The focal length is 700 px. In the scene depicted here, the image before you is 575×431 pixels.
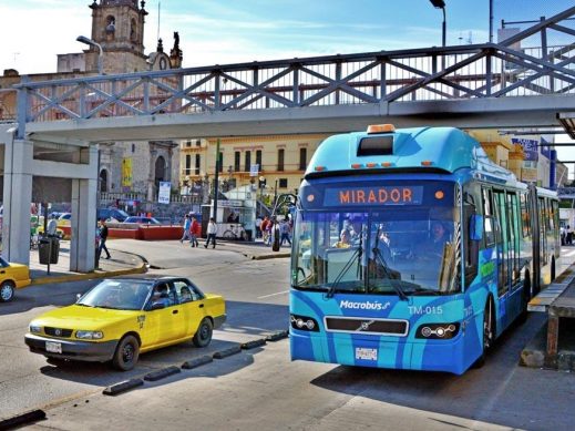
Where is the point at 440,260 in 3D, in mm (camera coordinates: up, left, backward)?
(-581, -1955, -9002)

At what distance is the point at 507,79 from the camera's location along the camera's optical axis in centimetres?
1887

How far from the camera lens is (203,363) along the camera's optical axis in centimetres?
1099

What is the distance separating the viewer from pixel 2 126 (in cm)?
2257

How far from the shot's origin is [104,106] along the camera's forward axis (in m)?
20.3

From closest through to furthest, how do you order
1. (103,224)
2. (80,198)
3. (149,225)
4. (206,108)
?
(206,108)
(80,198)
(103,224)
(149,225)

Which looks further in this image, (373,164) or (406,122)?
(406,122)

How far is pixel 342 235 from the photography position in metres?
9.46

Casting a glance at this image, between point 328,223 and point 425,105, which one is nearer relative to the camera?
point 328,223

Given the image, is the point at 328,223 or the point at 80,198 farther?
the point at 80,198

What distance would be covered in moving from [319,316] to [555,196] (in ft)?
47.4

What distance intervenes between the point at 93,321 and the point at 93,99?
1407 cm

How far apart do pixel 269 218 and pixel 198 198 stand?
28.6 meters

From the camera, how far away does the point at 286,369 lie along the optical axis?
10.8 metres

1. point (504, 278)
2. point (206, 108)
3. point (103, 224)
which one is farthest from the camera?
point (103, 224)

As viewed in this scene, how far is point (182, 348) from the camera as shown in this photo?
1243 centimetres

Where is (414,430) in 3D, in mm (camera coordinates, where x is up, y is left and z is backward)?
(-2356, -1396, -7712)

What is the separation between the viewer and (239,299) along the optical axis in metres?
19.3

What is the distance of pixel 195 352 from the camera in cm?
1203

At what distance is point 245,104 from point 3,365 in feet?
32.3

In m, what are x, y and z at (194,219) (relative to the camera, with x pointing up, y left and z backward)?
(-0.25, 5.19, -39.04)

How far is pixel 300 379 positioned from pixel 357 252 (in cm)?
221

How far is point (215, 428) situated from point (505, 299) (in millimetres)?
6753
